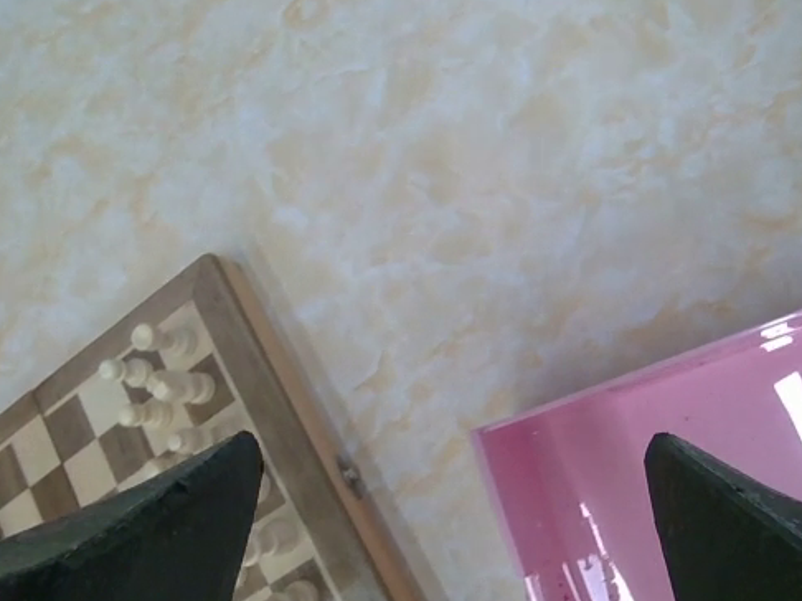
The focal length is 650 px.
<question>Work out how far left or right the board @ (58, 453) is from the claw. Measure in cm.</question>
<answer>left: 23.6</answer>
<question>Does the TCP fall short of the board @ (58, 453) after 18 centimeters along its heading? Yes or no?</question>
<answer>No</answer>
